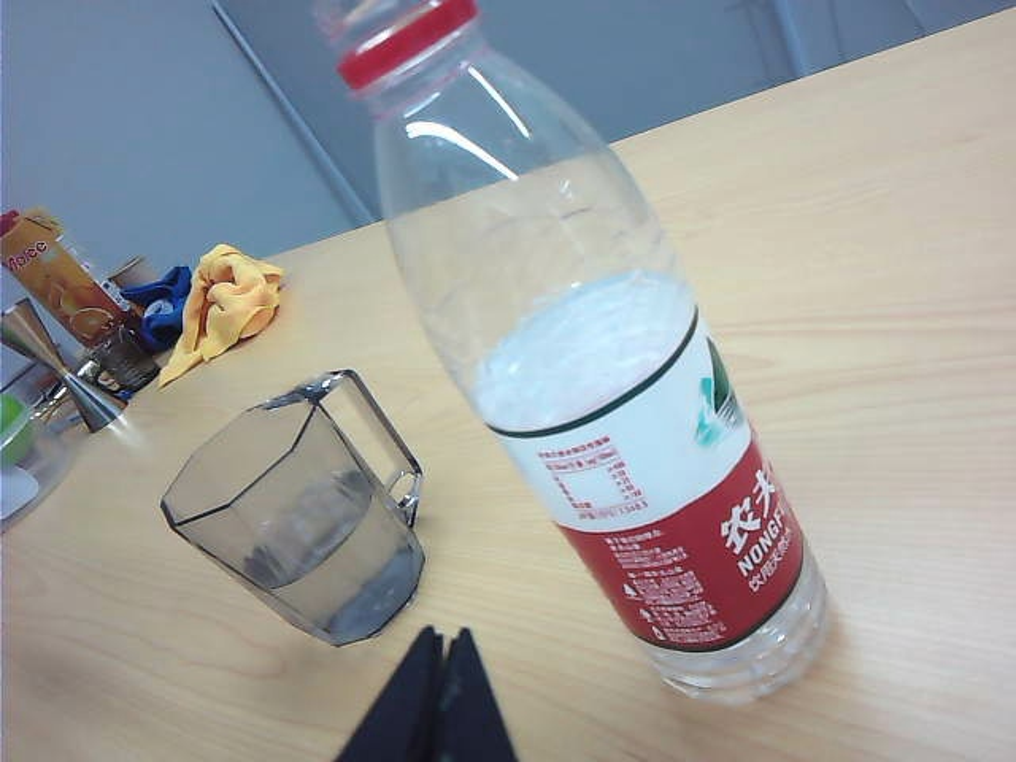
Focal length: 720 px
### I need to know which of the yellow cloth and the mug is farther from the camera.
the yellow cloth

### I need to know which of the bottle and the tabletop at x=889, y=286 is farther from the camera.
the tabletop

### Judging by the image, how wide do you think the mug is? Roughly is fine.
about 5 inches

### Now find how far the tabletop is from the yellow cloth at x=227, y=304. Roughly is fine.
about 28 inches

